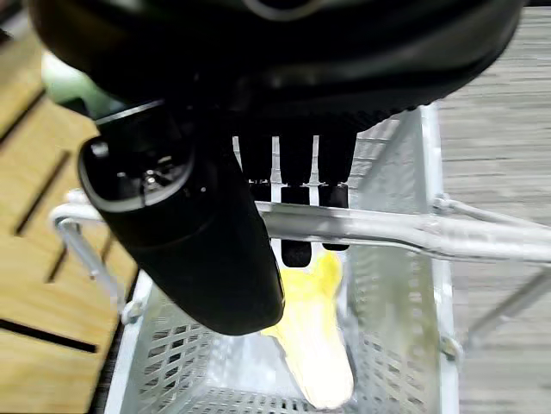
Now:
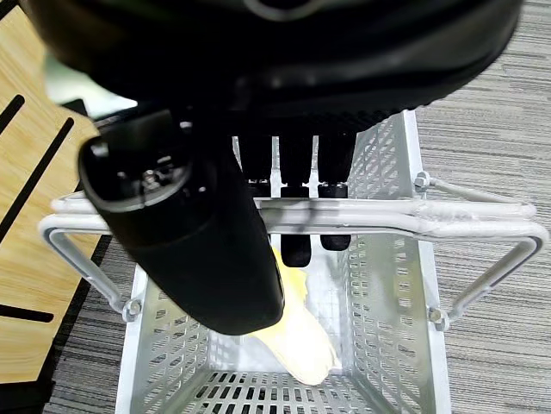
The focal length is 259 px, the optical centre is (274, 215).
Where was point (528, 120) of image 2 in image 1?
[497, 129]
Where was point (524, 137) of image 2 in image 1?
[497, 144]
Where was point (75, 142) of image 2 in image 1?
hidden
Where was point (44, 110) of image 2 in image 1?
hidden
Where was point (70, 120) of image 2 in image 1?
hidden
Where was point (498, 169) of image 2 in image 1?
[480, 173]
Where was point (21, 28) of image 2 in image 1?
hidden
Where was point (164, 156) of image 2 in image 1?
on the gripper
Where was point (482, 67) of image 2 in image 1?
on the gripper
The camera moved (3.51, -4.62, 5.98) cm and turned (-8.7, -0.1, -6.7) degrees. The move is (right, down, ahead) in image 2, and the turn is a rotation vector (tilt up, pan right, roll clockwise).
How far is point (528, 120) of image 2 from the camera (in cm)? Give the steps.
In image 1: (497, 129)
Lens distortion: small
Corrected for the turn = (497, 129) rotated by (8.7, 0.1, 6.7) degrees = (522, 112)
Disparity in y = 112 − 120 = -8 px, too small to triangulate
Estimated depth ≈ 81.3 cm
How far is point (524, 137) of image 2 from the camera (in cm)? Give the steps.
In image 1: (497, 144)
Lens distortion: small
Corrected for the turn = (497, 144) rotated by (8.7, 0.1, 6.7) degrees = (518, 128)
Disparity in y = 128 − 137 = -9 px, too small to triangulate
Estimated depth ≈ 78.1 cm
